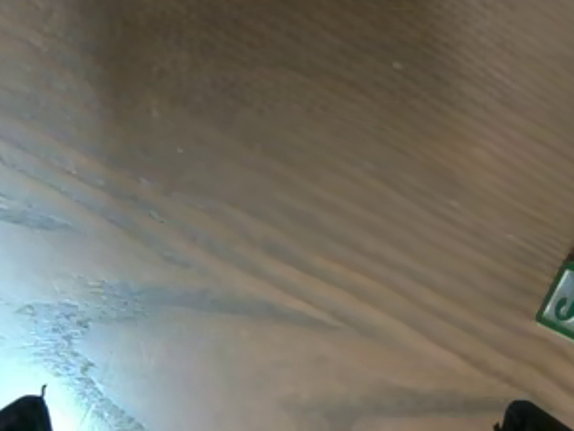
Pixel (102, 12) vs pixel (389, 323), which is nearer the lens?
Pixel (102, 12)

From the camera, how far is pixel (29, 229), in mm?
201 mm

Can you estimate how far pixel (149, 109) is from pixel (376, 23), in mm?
87 mm

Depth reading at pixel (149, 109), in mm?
205 mm

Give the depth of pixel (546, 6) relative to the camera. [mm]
242 mm

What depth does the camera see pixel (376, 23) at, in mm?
223 mm

